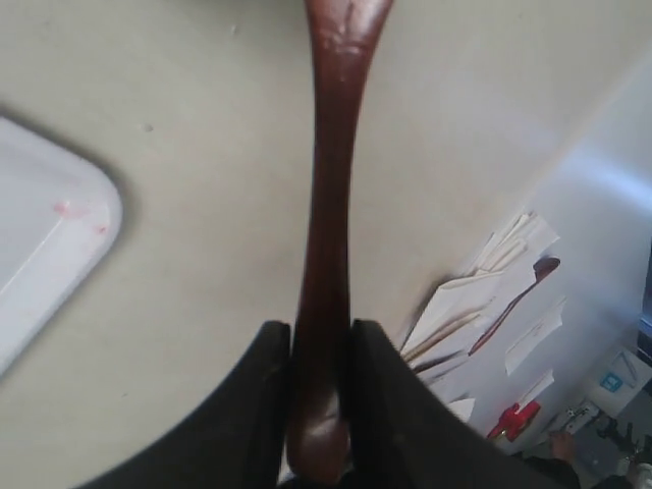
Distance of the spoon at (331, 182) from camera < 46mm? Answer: no
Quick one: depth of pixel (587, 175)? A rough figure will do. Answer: 539mm
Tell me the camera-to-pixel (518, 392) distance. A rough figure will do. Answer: 1039mm
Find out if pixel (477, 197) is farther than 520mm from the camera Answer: no
